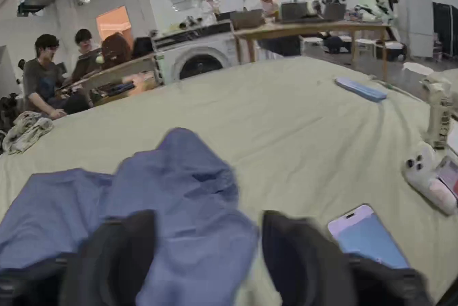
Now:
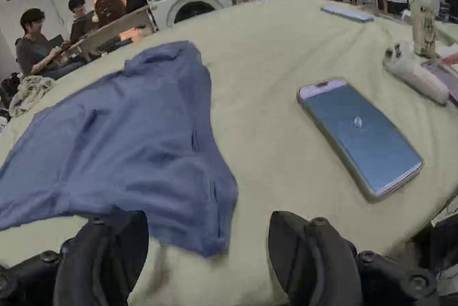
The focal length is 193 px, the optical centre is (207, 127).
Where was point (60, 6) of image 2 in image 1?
[67, 33]
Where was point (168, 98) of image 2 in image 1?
[194, 221]
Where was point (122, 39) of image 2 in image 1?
[124, 81]
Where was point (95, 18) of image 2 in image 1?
[100, 59]
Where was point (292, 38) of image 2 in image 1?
[314, 134]
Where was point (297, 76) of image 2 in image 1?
[325, 199]
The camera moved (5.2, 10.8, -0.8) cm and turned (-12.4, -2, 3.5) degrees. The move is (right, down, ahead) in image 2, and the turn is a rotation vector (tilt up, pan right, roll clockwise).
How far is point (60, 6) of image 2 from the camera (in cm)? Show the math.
Same point in image 1: (67, 33)
Lens distortion: too large to triangulate
Depth ≈ 396.8 cm
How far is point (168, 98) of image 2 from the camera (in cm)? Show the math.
Same point in image 1: (194, 221)
Lens distortion: too large to triangulate
Depth ≈ 26.0 cm
